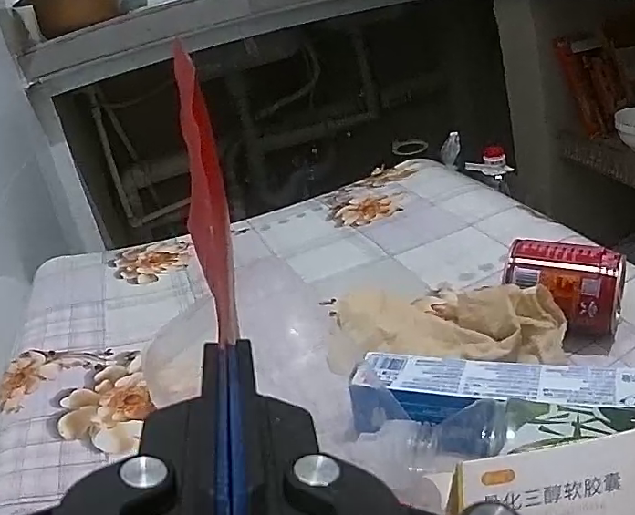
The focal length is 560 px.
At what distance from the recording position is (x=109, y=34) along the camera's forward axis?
3.191 ft

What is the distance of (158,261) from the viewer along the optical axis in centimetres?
66.6

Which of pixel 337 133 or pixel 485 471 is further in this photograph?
pixel 337 133

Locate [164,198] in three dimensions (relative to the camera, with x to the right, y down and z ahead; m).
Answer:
(-0.447, -0.174, 1.603)

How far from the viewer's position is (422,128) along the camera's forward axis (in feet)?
5.201

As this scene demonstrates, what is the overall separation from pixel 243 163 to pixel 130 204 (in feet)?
1.199

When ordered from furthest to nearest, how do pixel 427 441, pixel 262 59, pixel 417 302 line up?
pixel 262 59 → pixel 417 302 → pixel 427 441

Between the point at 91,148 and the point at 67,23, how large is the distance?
1.224 ft

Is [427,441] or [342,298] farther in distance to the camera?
[342,298]

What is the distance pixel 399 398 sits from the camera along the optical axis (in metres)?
0.329

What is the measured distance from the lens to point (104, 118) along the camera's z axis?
1451mm

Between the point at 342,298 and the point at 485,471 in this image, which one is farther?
the point at 342,298

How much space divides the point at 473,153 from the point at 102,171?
3.435 feet

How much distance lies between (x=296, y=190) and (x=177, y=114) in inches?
15.89

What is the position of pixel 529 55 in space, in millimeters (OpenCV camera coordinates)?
(449, -401, 1045)

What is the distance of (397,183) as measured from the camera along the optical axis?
0.746 m

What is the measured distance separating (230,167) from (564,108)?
889mm

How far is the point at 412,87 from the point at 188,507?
1.574 m

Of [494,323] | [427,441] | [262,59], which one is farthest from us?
[262,59]

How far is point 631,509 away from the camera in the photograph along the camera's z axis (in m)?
0.185

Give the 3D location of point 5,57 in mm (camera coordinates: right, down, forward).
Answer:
(-551, -361, 850)

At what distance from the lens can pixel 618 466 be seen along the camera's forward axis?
194 mm

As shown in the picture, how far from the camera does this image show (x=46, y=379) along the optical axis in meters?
0.455
